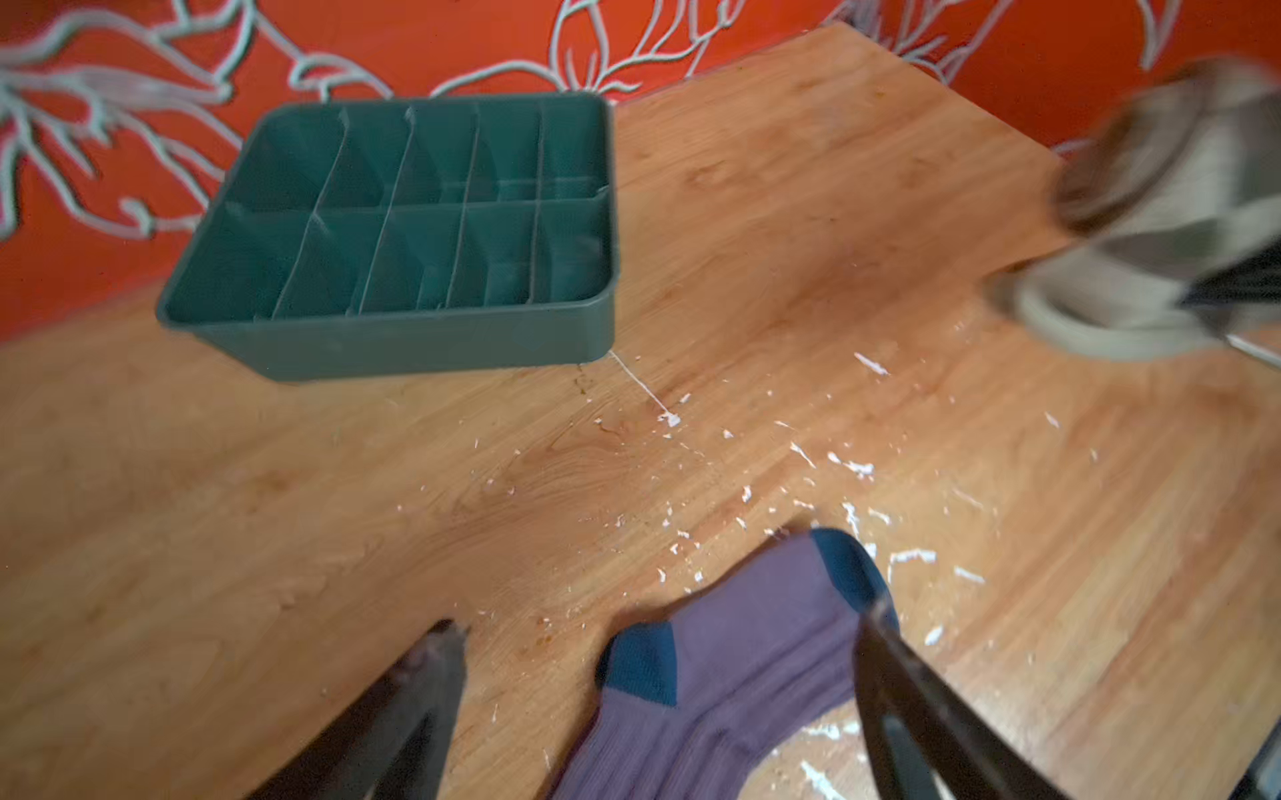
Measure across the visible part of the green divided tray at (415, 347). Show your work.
True size: about 24.4 cm
Opposite edges: (380, 99), (391, 375)
Size in pixels = sqrt((391 - 380)^2 + (375 - 99)^2) = 276 px
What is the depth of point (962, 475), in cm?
33.1
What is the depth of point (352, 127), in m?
0.412
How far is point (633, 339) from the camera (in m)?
0.388
